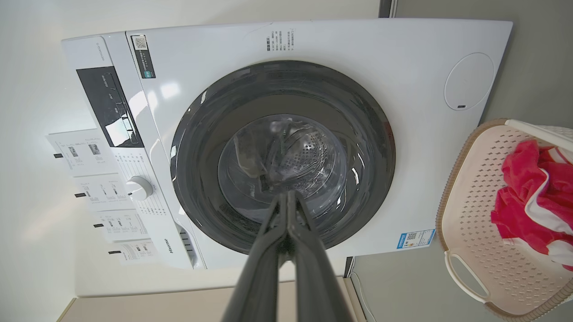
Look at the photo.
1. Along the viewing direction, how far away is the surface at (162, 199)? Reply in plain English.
Close to 22.6 in.
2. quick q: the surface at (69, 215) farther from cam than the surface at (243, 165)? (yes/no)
yes
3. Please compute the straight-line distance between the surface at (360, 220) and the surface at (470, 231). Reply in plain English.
Straight line: 9.6 in.
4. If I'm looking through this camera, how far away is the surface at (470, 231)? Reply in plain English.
19.0 in from the camera.
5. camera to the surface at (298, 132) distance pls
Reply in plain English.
21.3 in from the camera.
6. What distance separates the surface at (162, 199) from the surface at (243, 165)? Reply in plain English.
About 9.1 in, straight-line.
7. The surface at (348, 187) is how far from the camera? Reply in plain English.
Approximately 22.3 in.
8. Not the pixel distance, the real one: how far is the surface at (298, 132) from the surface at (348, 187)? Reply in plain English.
approx 7.4 in
